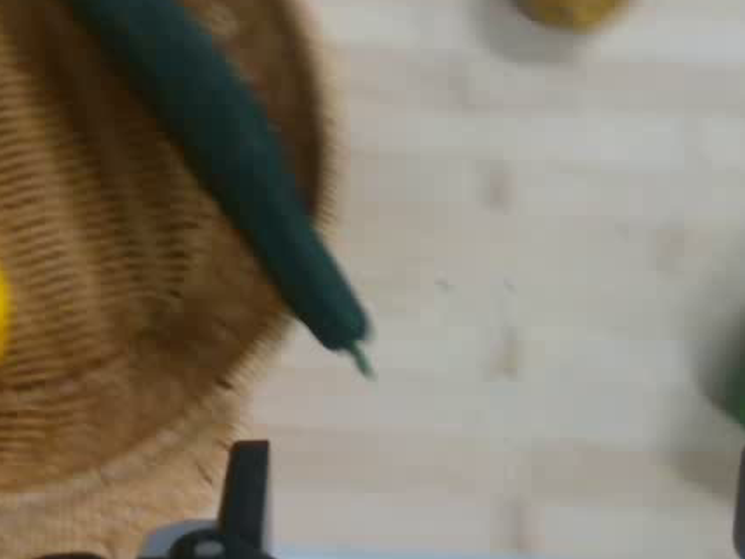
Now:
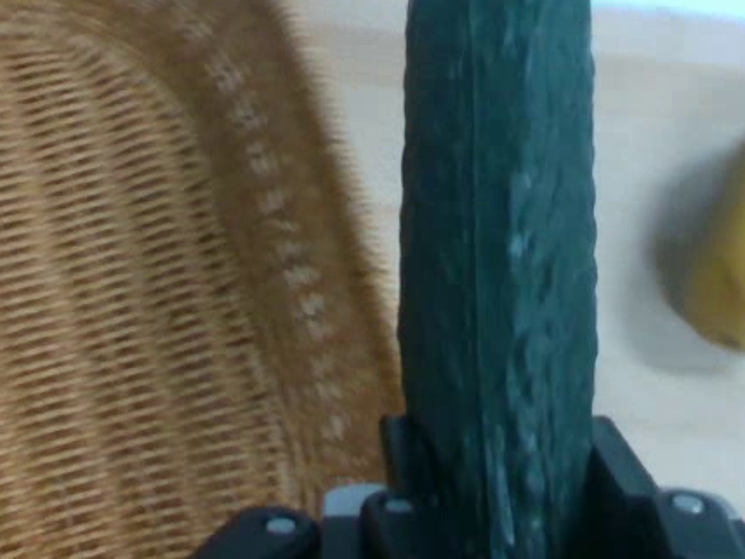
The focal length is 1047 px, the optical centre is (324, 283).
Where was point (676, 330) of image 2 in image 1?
[519, 25]
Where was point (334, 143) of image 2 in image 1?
out of view
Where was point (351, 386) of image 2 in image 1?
[252, 48]
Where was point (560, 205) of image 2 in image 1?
out of view
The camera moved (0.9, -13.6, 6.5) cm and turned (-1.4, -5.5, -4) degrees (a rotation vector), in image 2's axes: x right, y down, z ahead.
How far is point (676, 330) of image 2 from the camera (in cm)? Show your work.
Same point in image 1: (519, 25)
Lens distortion: small
Corrected for the turn = (519, 25) rotated by (1.4, 5.5, 4) degrees = (646, 9)
Parallax in y = 9 - 330 = -321 px
Pixels from centre = 9 - 283 = -274 px
Depth = (focal length * move down - pixels from centre * move ahead) / parallax = (1047 * (-13.6) - (-274) * 6.5) / (-321) = (-14239.2 - (-1781)) / (-321) = -12458.2 / (-321) = 38.8 cm
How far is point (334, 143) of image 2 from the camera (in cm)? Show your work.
Same point in image 1: out of view, so can't triangulate
Depth: about 33.0 cm
